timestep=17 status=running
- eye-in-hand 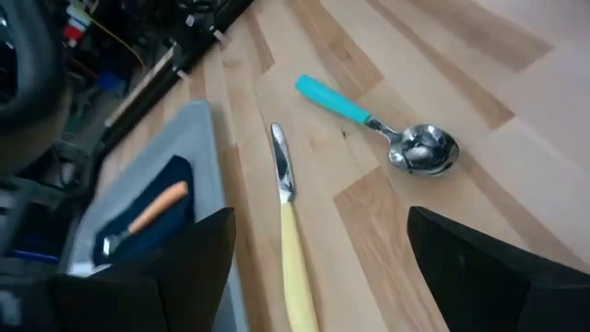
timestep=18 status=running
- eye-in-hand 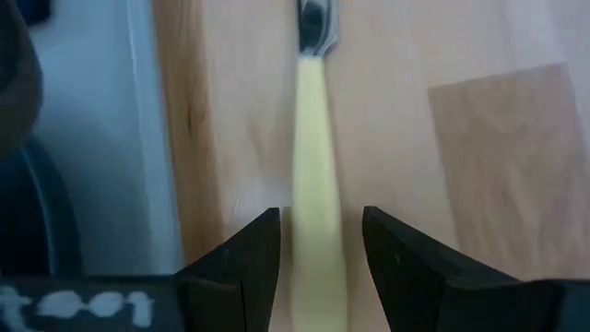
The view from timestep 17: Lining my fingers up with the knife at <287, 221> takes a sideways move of 18 mm left.
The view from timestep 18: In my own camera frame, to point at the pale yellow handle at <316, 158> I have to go up.
